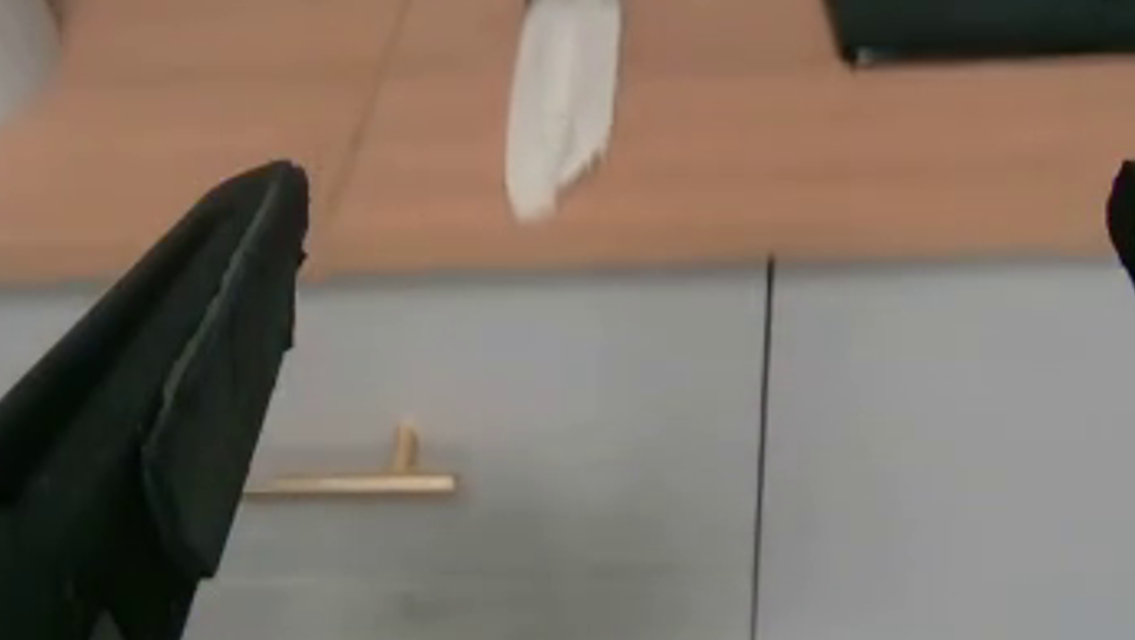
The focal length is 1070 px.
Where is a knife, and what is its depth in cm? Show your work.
Position in the image: (569, 70)
Opposite edges: (520, 39), (621, 51)
Span in the image = √((621 − 520)² + (51 − 39)²) = 102 px
Real span ≈ 4.2 cm
Depth = focal length × real span / span in the image = 1070 × 4.2 / 102 = 44.1 cm
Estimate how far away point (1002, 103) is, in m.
0.415
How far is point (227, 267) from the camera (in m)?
0.108
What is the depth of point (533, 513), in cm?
53.9
